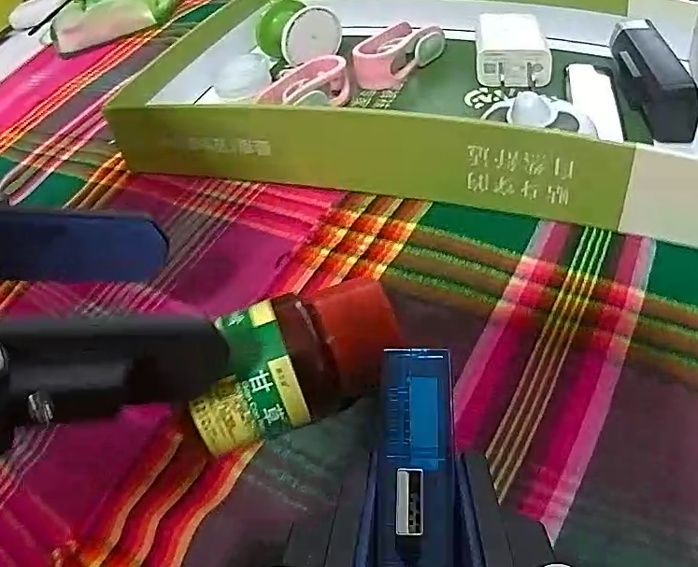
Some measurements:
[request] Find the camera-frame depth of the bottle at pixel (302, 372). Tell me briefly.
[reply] The camera is 5.0 inches from the bottle at pixel (302, 372).
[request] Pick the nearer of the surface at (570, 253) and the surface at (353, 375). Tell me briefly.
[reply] The surface at (353, 375) is nearer the lens.
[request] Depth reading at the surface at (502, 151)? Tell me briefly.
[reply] 6.5 inches from the camera.
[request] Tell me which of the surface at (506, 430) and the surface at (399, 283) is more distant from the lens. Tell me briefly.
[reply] The surface at (399, 283) sits farther back.
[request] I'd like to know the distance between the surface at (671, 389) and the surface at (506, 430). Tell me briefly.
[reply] I'd say 1.8 inches.
